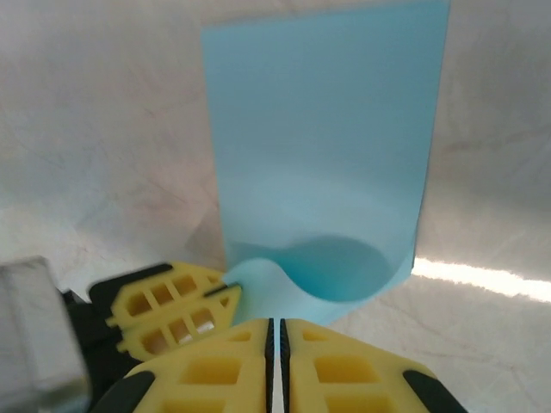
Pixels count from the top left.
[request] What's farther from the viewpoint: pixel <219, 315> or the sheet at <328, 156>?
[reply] pixel <219, 315>
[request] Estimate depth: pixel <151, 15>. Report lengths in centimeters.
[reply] 16.1 cm
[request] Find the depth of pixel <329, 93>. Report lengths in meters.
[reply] 0.128 m
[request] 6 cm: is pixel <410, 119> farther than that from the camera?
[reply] yes
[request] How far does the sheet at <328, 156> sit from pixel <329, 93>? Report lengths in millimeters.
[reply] 24 mm
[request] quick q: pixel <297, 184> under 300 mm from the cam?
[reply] yes
